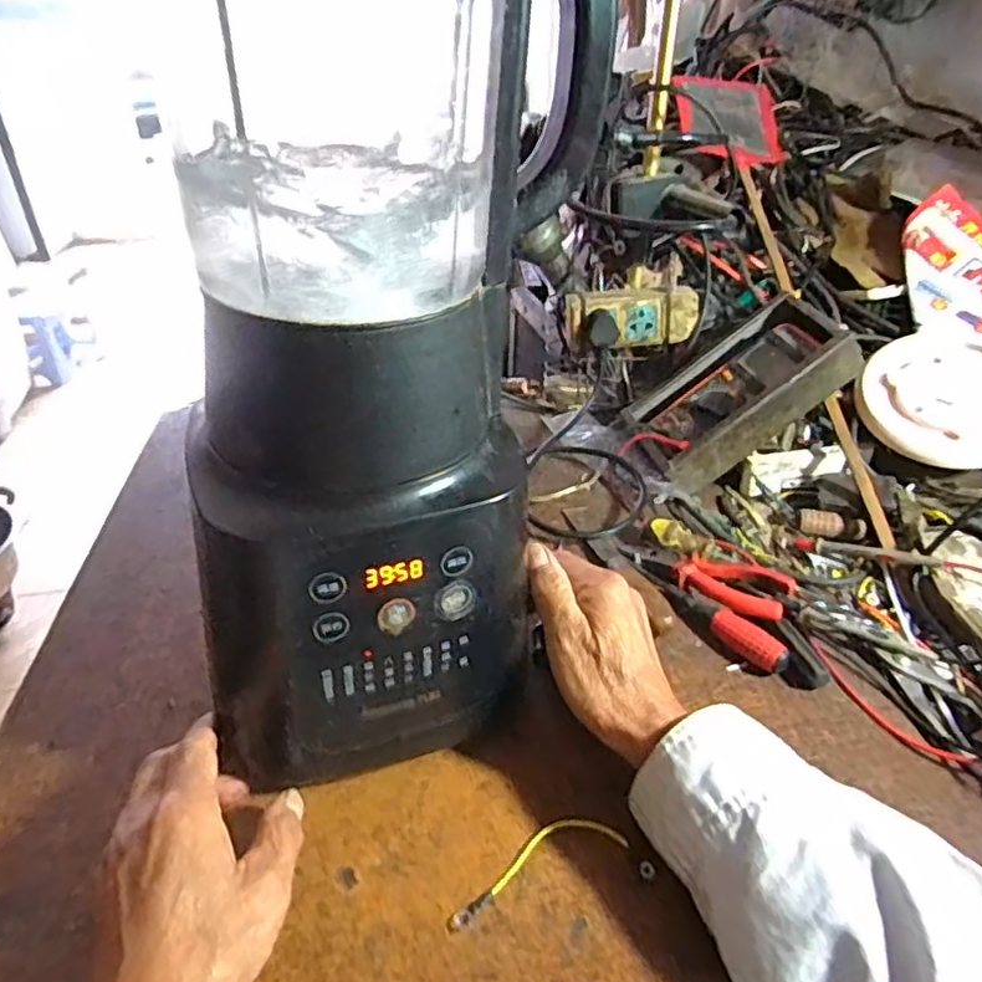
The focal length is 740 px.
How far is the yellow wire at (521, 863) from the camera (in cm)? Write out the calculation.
Edge pixels: (447, 928), (629, 841)
Actual size ≈ 10.9 cm
Size in pixels = √((629 - 447)² + (928 - 841)²) = 202 px
Distance from the camera = focal length · actual size / size in pixels = 740 · 10.9 / 202 = 39.9 cm
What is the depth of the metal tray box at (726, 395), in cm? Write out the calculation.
Edge pixels: (662, 474), (853, 335)
Actual size ≈ 23.3 cm
Size in pixels = √((853 - 662)² + (474 - 335)²) = 236 px
Distance from the camera = focal length · actual size / size in pixels = 740 · 23.3 / 236 = 73.1 cm
